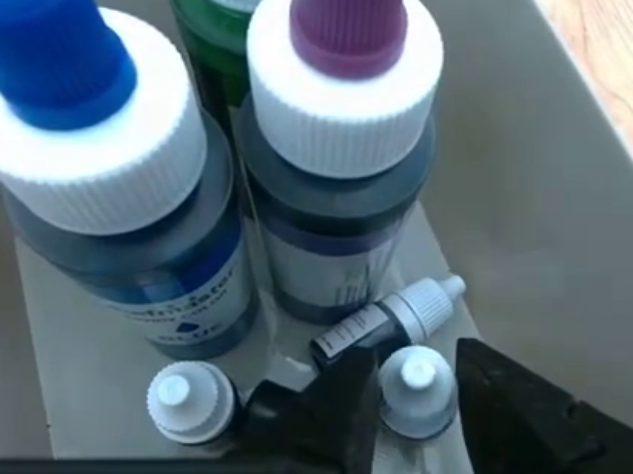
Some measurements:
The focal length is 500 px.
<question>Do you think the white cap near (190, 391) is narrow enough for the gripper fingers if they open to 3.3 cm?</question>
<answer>yep</answer>
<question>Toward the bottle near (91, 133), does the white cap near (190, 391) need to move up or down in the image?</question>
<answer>up</answer>
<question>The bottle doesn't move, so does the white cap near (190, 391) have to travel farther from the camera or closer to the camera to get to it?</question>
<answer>closer</answer>
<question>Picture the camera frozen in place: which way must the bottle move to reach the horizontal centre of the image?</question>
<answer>right</answer>
